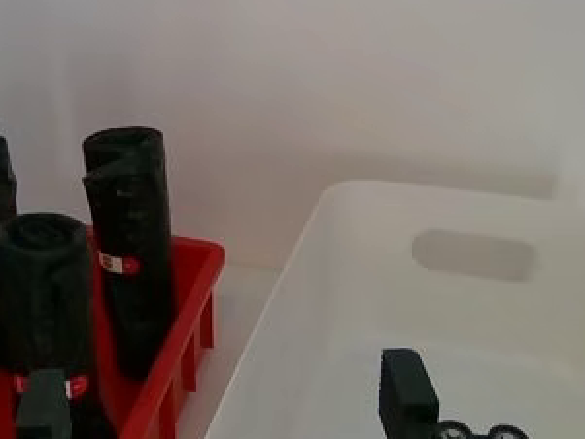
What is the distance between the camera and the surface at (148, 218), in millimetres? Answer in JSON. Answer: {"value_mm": 440}
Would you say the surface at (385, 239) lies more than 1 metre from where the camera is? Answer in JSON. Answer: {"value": false}
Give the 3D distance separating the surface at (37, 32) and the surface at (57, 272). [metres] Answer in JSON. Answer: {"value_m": 0.317}
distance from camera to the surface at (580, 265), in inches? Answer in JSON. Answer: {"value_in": 19.3}
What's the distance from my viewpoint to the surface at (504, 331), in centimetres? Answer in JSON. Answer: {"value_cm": 52.3}
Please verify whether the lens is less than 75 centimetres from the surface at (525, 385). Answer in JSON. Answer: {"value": true}
